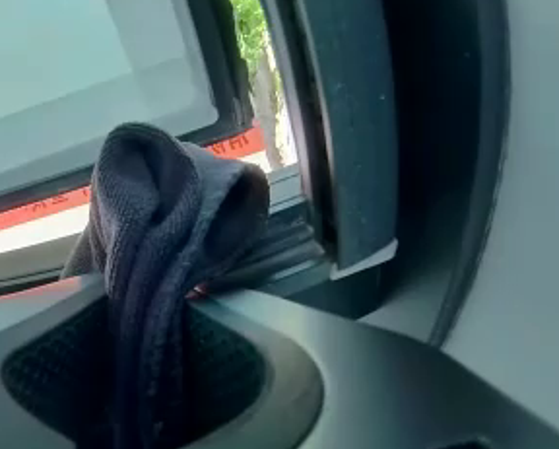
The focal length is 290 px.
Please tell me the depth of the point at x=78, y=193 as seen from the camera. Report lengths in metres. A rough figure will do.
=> The camera sees the point at x=78, y=193 at a depth of 0.24 metres.
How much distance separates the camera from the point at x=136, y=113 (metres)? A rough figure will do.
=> The camera sees the point at x=136, y=113 at a depth of 0.24 metres.
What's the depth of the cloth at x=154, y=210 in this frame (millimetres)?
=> The cloth at x=154, y=210 lies at roughly 87 millimetres from the camera.
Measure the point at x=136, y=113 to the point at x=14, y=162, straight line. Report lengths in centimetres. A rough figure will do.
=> The Euclidean distance from the point at x=136, y=113 to the point at x=14, y=162 measures 15 centimetres.
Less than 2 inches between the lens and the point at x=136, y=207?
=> No.
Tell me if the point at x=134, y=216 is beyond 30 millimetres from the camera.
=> Yes.
